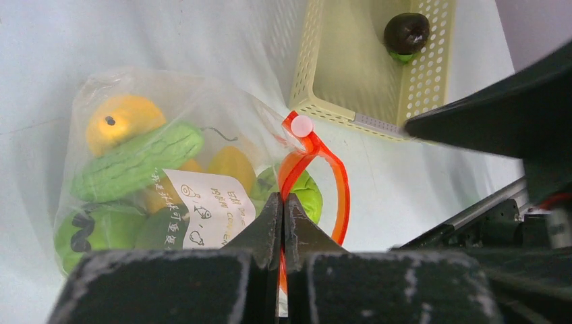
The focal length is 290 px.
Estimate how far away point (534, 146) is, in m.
0.175
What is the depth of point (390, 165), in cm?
45.9
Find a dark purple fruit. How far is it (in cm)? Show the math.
Pixel: (406, 33)
Endpoints: (384, 34), (429, 34)
Span in the image = 429 − 384 = 45 px
Actual span ≈ 6.5 cm
Distance = focal length × actual span / span in the image = 290 × 6.5 / 45 = 41.9 cm
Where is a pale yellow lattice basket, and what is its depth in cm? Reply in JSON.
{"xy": [356, 89], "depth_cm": 44.1}
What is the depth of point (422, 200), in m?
0.480
